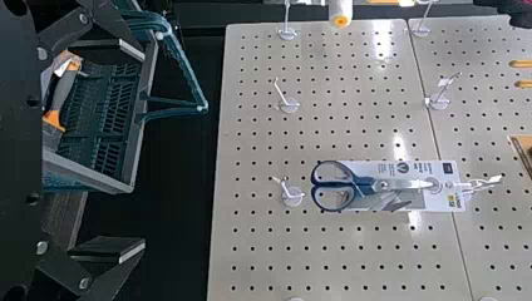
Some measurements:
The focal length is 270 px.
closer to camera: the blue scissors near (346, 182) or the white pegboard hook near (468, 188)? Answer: the blue scissors
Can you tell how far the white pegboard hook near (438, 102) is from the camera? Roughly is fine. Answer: 20 inches
